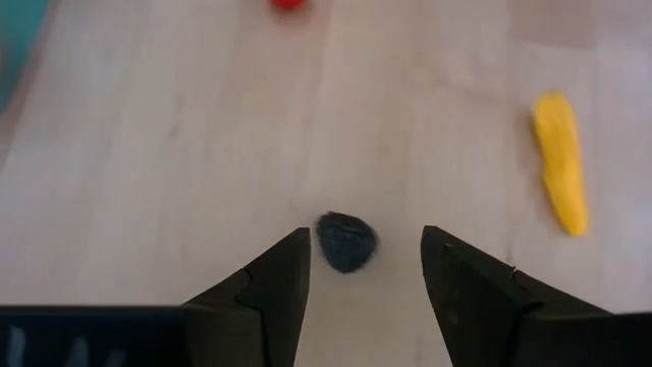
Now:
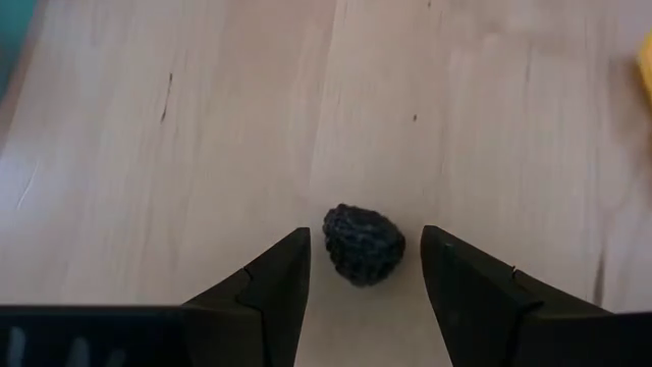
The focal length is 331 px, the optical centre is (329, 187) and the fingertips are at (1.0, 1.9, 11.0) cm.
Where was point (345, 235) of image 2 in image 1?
[334, 235]
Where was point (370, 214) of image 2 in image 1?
[354, 219]
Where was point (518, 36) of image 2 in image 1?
[460, 89]
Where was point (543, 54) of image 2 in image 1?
[476, 104]
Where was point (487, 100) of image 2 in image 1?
[437, 136]
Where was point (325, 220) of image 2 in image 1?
[319, 223]
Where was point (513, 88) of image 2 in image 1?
[456, 128]
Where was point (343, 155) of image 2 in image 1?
[328, 172]
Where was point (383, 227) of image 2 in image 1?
[363, 229]
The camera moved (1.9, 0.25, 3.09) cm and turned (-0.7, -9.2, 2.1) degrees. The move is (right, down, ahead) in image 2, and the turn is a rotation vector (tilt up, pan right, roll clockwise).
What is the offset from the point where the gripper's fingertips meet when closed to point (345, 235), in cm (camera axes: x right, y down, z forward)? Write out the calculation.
In image 1: (334, 235)
Lens distortion: small
With the camera's turn undone = (334, 235) rotated by (0.7, 9.2, -2.1) degrees = (389, 230)
Parallax in x = 389 - 345 = 44 px
Pixels from centre = 389 - 329 = 60 px
Depth = (focal length × move right - pixels from centre × move ahead) / parallax = (331 × 1.9 - 60 × 3.09) / 44 = (628.9 - 185.4) / 44 = 443.5 / 44 = 10.1 cm
Right of the camera = (x - centre x) × depth / focal length = (345 - 329) × 10.1 / 331 = 0.5 cm
Down from the camera = (y - centre y) × depth / focal length = (235 - 187) × 10.1 / 331 = 1.5 cm
Offset = (right, down, depth) - fingertips = (0.5, 1.5, 10.1) - (1.0, 1.9, 11.0) = (-0.5, -0.4, -0.9) cm
Between the fingers? yes
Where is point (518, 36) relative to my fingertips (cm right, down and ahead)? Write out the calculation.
In image 1: (460, 89)
Lens distortion: small
With the camera's turn undone = (460, 89) rotated by (0.7, 9.2, -2.1) degrees = (523, 70)
Parallax in y = 70 - 36 = 34 px
Pixels from centre = 70 - 187 = -117 px
Depth = (focal length × move down - pixels from centre × move ahead) / parallax = (331 × 0.25 - (-117) × 3.09) / 34 = (82.75 - (-361.53)) / 34 = 444.28 / 34 = 13.1 cm
Right of the camera = (x - centre x) × depth / focal length = (518 - 329) × 13.1 / 331 = 7.5 cm
Down from the camera = (y - centre y) × depth / focal length = (36 - 187) × 13.1 / 331 = -6.0 cm
Offset = (right, down, depth) - fingertips = (7.5, -6.0, 13.1) - (1.0, 1.9, 11.0) = (6.5, -7.9, 2.1) cm
Between the fingers? no
